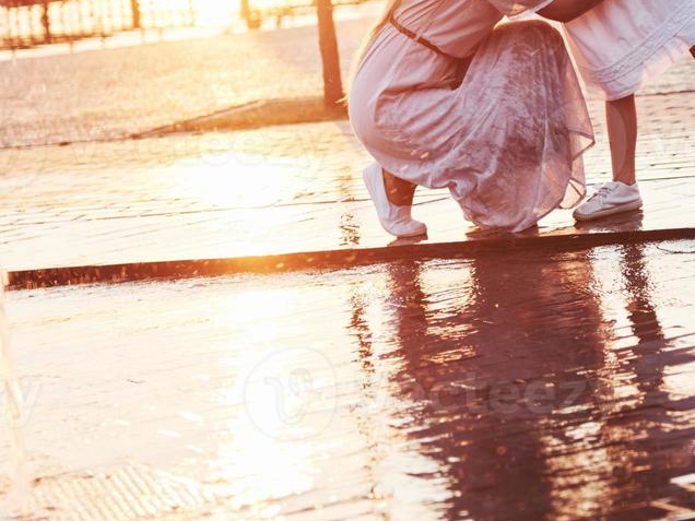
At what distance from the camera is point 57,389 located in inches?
266

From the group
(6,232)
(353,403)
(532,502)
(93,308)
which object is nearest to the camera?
(532,502)

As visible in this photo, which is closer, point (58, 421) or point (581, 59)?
point (58, 421)

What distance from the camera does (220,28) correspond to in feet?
72.1

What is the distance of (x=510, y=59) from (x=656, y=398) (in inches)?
108

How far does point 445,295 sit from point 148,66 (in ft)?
33.6

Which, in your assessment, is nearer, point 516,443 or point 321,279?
point 516,443

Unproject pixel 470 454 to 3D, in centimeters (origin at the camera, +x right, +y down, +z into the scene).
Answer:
(30, 47, 543)

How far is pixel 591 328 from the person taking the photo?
21.9 ft

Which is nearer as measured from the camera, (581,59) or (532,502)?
(532,502)

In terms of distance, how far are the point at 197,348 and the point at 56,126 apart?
7.21 m

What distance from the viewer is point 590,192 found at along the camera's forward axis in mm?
9090

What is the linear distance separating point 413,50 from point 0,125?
258 inches

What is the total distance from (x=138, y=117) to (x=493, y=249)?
6188mm

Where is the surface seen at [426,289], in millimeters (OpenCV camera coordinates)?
(273, 101, 7644)

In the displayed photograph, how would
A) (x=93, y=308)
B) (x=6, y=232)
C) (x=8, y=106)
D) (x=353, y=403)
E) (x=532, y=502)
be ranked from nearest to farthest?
1. (x=532, y=502)
2. (x=353, y=403)
3. (x=93, y=308)
4. (x=6, y=232)
5. (x=8, y=106)

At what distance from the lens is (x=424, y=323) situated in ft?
23.2

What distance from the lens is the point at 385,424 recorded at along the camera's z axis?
5.83 m

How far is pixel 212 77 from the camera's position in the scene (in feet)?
52.4

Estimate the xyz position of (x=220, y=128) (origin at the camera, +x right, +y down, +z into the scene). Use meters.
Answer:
(-0.74, -0.77, 12.96)

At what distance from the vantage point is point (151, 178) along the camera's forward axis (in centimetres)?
1102

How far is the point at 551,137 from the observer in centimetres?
826

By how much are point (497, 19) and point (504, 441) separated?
126 inches
